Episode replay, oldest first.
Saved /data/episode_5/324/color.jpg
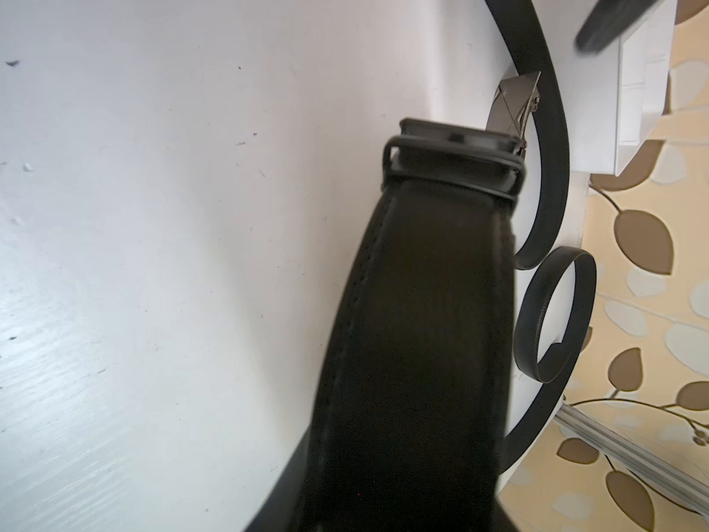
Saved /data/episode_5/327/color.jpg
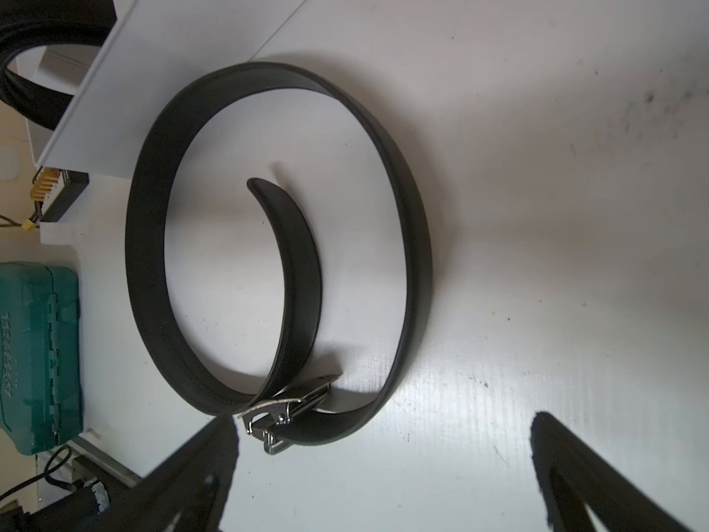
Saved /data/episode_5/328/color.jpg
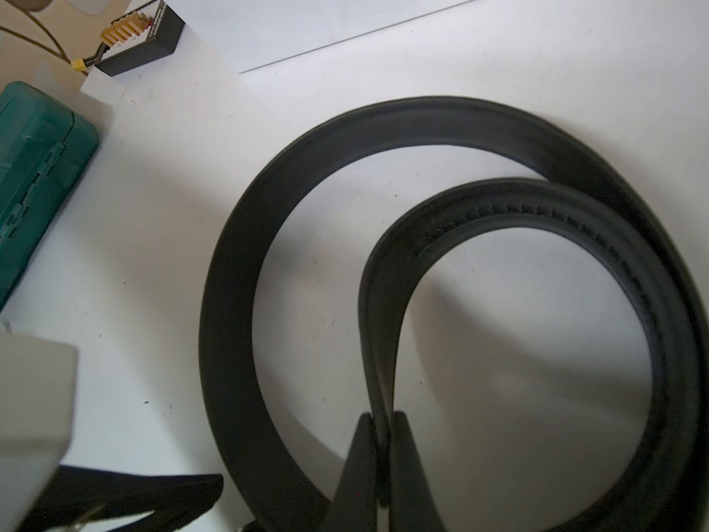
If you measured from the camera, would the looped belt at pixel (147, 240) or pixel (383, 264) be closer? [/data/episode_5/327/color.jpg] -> pixel (383, 264)
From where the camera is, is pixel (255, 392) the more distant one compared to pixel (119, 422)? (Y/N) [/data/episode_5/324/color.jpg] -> Y
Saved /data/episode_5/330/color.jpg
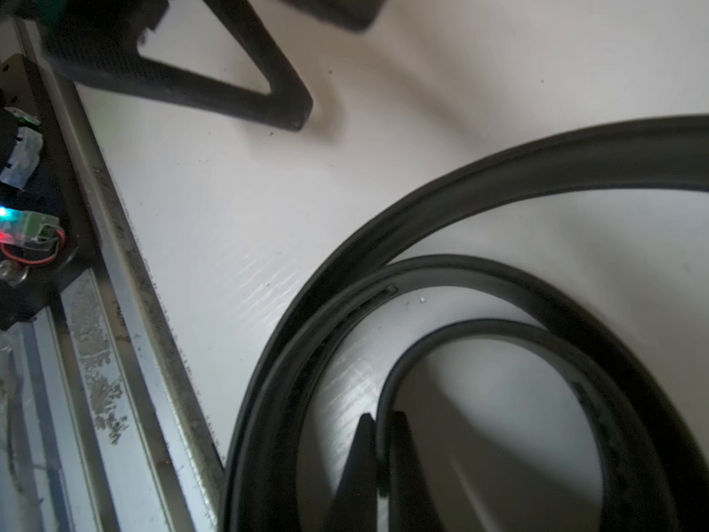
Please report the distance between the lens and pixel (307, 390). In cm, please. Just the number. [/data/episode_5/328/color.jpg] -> 16.5
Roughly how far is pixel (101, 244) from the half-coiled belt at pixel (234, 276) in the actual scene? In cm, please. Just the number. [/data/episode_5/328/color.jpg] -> 21.4
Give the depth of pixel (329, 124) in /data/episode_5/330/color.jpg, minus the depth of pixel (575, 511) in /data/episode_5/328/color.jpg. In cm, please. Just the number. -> 5.1
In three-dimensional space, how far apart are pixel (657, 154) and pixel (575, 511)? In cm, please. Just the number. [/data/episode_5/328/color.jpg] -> 13.8
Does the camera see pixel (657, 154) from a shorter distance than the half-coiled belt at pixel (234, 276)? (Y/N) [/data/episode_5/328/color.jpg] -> Y
